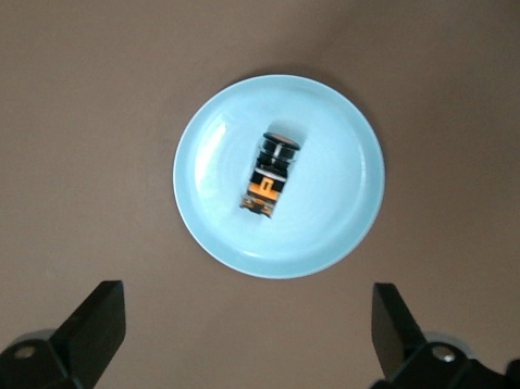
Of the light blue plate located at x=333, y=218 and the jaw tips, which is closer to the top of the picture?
The light blue plate located at x=333, y=218
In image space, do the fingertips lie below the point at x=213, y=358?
No
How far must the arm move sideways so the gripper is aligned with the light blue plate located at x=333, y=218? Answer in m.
Right by 0.06 m
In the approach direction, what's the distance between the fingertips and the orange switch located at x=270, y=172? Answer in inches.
Around 7 in
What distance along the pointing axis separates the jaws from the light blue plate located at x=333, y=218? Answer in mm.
Around 226 mm
